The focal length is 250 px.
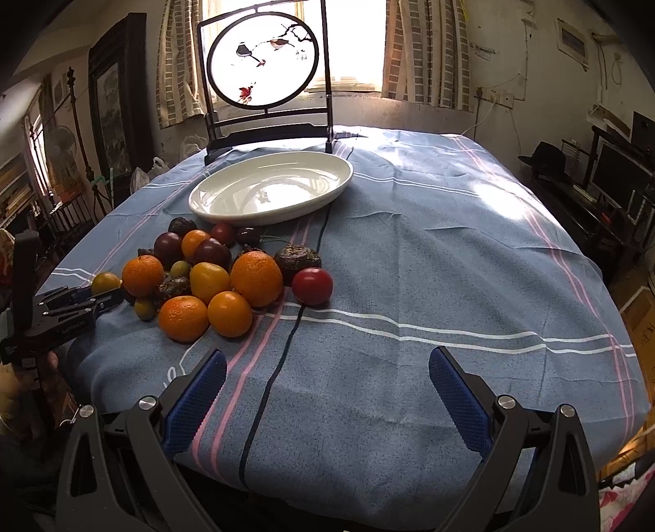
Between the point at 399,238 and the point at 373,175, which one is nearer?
the point at 399,238

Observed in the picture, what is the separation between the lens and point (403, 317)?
0.623 ft

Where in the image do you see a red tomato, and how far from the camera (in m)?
[312, 286], 0.195 m

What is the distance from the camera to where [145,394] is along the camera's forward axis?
5.18 inches

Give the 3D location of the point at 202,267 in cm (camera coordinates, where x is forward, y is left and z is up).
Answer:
(20.3, 11.2, 1.0)

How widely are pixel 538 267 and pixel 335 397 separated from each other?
10.00 inches

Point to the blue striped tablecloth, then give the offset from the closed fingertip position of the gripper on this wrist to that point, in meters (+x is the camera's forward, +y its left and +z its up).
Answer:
(450, 254), offset (0.107, -0.123, 0.062)

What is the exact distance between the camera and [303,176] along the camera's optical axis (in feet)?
1.304

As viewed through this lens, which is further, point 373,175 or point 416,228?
point 373,175

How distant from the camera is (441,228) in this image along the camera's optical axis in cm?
27.5

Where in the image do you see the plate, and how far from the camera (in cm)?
[269,190], 37.6 cm

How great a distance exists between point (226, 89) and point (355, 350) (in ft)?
2.329

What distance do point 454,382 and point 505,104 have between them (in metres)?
1.492

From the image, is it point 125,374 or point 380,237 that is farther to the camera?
point 380,237

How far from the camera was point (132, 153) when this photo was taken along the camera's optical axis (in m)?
1.131

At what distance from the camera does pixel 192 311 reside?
17.2 cm

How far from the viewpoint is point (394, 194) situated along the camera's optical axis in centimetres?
35.5

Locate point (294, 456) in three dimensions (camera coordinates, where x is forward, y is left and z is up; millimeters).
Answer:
(111, 19, -96)

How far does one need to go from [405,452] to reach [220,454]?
0.345 feet

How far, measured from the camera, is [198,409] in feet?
0.254
